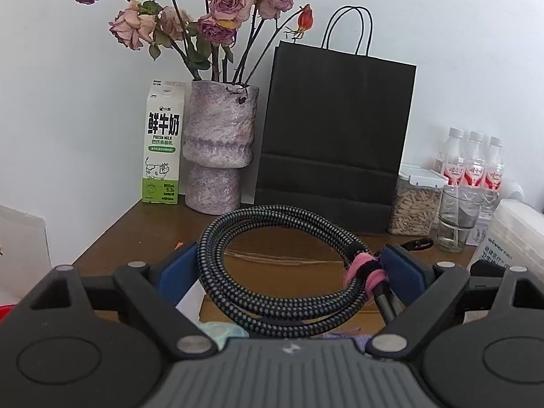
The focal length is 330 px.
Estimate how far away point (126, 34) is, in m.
0.42
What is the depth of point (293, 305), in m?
0.12
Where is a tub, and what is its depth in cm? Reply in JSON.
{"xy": [528, 243], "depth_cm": 16.1}
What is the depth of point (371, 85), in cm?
57.0
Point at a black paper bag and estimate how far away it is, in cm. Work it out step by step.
Pixel: (336, 134)
Edge pixels: (263, 126), (403, 151)
Apparent size = √((403 - 263)² + (151 - 126)²) = 142 px
Real size ≈ 25.4 cm
Distance from the camera = focal length × real size / apparent size = 330 × 25.4 / 142 = 59.0 cm
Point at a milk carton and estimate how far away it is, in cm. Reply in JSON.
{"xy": [164, 143], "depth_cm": 58.8}
